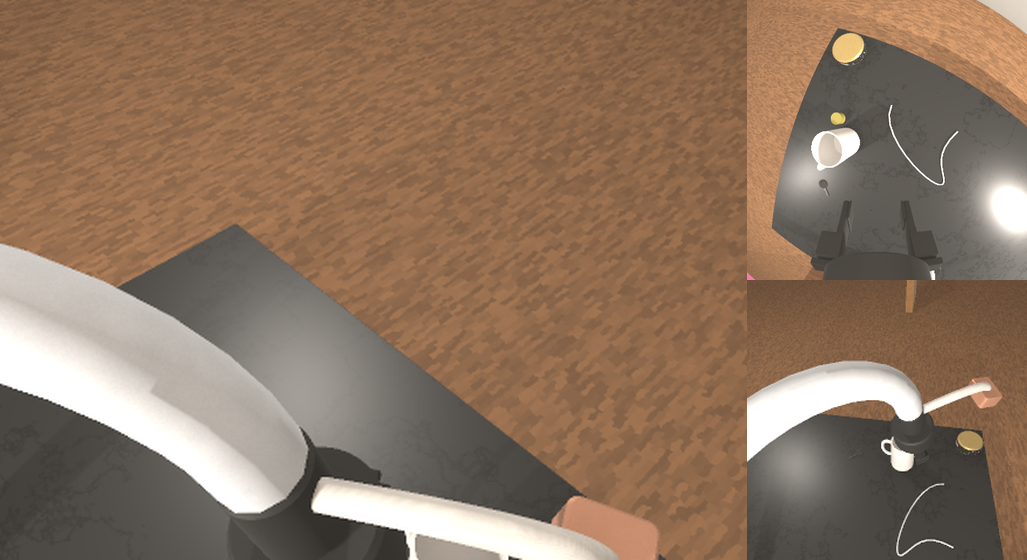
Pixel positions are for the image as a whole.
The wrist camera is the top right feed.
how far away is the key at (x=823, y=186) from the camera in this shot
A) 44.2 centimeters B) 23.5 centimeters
A
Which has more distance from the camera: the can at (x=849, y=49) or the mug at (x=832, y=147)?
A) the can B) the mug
B
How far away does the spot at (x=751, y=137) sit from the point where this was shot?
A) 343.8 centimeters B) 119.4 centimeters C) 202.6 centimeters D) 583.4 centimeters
B
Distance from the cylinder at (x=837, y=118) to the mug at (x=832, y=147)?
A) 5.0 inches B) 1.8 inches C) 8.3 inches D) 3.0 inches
D
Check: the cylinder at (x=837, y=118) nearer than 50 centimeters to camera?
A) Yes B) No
A
